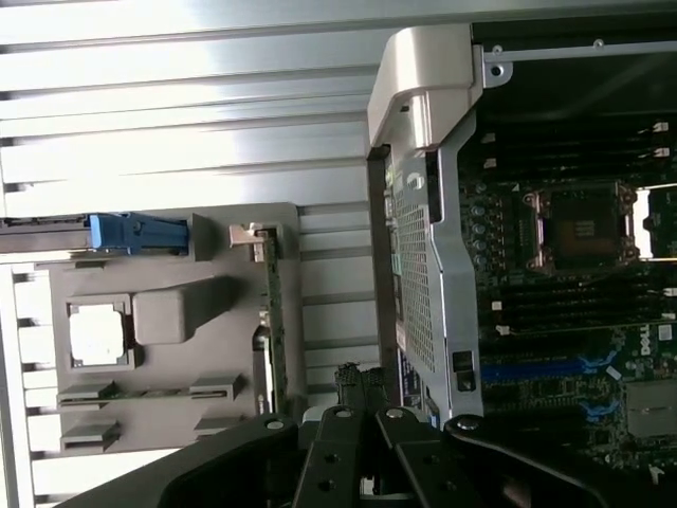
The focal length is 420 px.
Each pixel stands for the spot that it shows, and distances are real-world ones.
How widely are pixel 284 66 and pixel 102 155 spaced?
178 mm

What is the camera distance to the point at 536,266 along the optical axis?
35.0 centimetres

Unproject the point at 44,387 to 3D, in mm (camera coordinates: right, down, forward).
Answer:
(-262, 115, 368)

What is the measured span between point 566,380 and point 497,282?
10.5 centimetres

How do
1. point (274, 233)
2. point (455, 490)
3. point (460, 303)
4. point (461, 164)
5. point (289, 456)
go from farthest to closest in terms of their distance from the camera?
point (461, 164) > point (274, 233) > point (460, 303) > point (289, 456) > point (455, 490)

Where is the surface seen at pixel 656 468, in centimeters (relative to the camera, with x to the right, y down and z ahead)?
(27.7, 18.2, 35.8)

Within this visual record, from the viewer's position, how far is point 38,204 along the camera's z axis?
1.198 ft

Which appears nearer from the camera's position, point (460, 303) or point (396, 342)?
point (460, 303)

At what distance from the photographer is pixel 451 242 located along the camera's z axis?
21.3 centimetres

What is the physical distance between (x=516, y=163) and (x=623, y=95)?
0.278ft

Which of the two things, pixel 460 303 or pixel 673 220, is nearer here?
pixel 460 303

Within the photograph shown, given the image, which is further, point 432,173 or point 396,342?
point 396,342

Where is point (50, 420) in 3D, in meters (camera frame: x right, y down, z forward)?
(-0.257, 0.145, 0.369)

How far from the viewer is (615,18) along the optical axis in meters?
0.20

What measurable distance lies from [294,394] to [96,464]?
191 millimetres

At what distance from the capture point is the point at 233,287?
0.36 meters

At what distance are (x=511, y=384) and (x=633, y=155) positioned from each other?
0.720ft

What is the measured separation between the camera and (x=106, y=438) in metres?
0.34

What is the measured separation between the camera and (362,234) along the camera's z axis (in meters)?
0.37

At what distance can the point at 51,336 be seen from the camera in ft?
1.20

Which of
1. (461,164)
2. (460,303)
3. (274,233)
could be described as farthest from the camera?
(461,164)

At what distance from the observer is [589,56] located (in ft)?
0.66

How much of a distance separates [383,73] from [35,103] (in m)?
0.32
